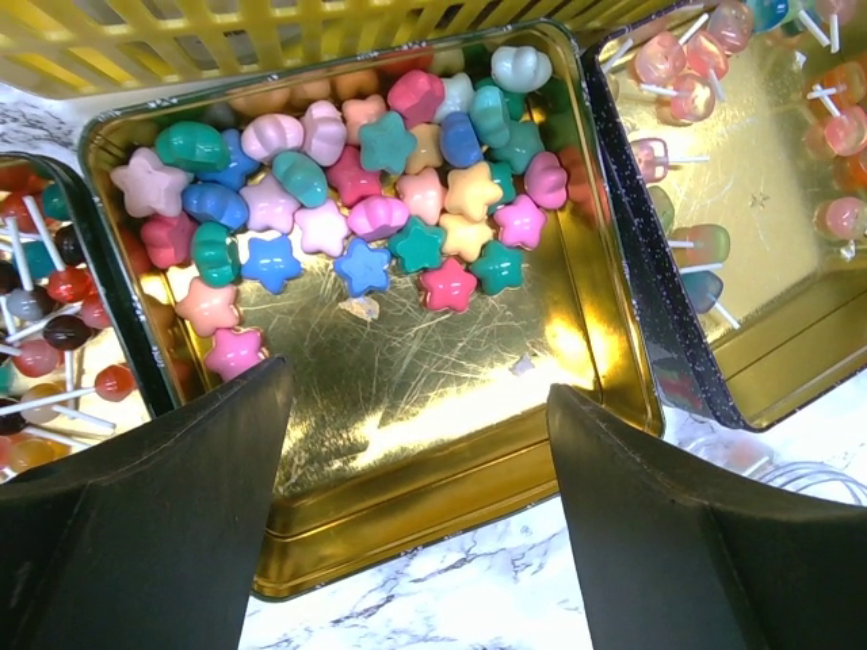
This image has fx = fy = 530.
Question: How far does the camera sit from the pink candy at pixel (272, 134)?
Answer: Approximately 7.8 inches.

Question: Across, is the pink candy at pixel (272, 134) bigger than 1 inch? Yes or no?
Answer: No.

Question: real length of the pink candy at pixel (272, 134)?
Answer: Approximately 0.9 inches.

